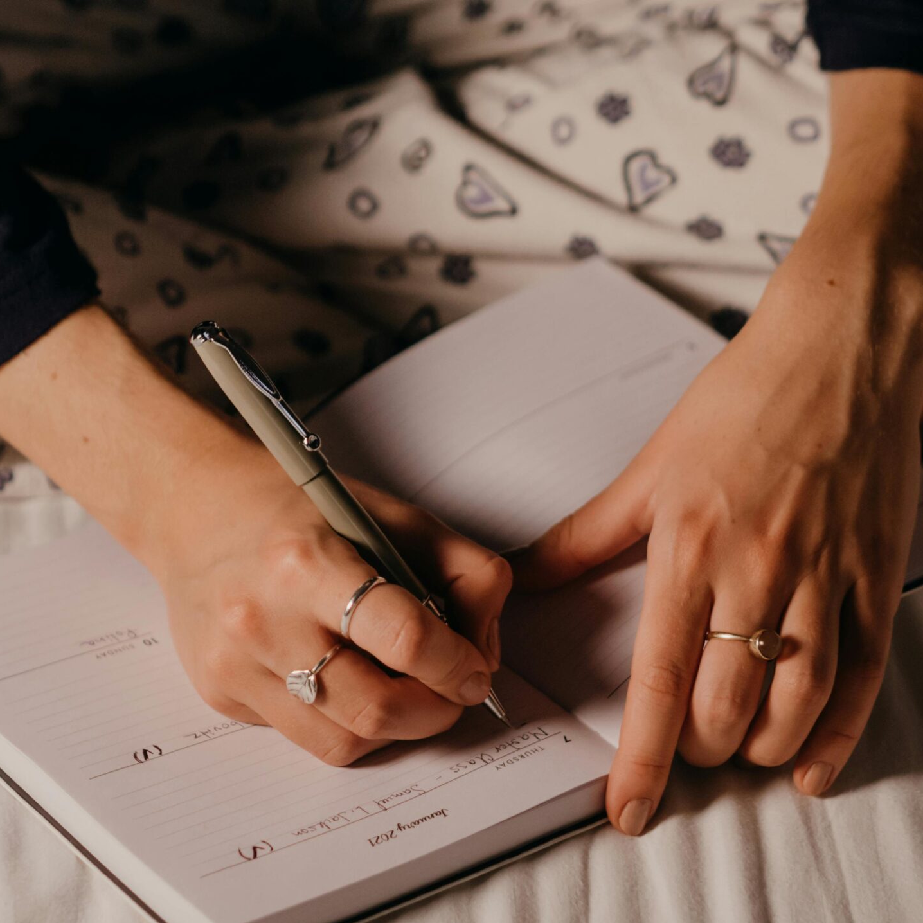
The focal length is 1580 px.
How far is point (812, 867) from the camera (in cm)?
41.1
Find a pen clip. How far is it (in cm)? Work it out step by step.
Position in the image: (254, 377)
Edge pixels: (202, 323), (319, 448)
Size in pixels = sqrt((319 - 202)**2 + (448 - 323)**2) = 171 px
True size ~ 4.3 cm
Distance from the camera = focal length * true size / size in pixels = 1580 * 4.3 / 171 = 39.7 cm
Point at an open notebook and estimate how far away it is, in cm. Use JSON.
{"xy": [263, 797], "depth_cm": 40.7}
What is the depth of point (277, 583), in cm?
40.3
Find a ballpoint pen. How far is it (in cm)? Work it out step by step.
Position in the image: (305, 463)
Edge pixels: (197, 328), (506, 723)
Size in pixels = sqrt((506 - 197)**2 + (723 - 328)**2) = 502 px
True size ~ 12.9 cm
Distance from the camera = focal length * true size / size in pixels = 1580 * 12.9 / 502 = 40.6 cm
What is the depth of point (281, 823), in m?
0.399
